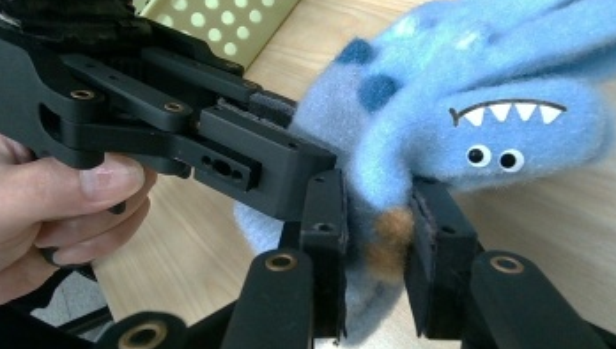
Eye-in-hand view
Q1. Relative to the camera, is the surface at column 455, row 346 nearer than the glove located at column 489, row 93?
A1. no

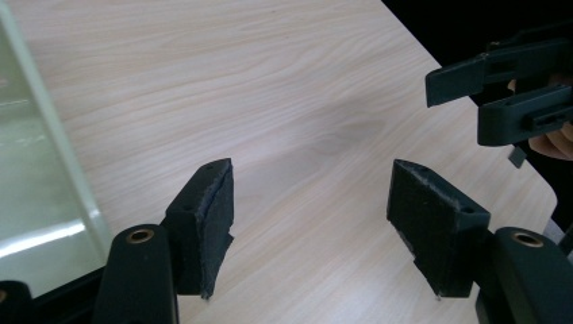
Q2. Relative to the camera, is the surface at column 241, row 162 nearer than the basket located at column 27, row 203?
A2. no

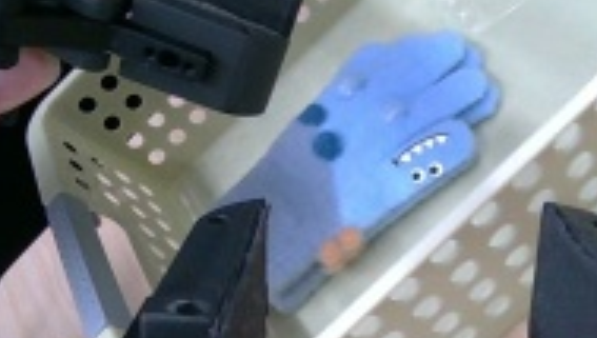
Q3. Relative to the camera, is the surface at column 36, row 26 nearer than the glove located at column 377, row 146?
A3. yes

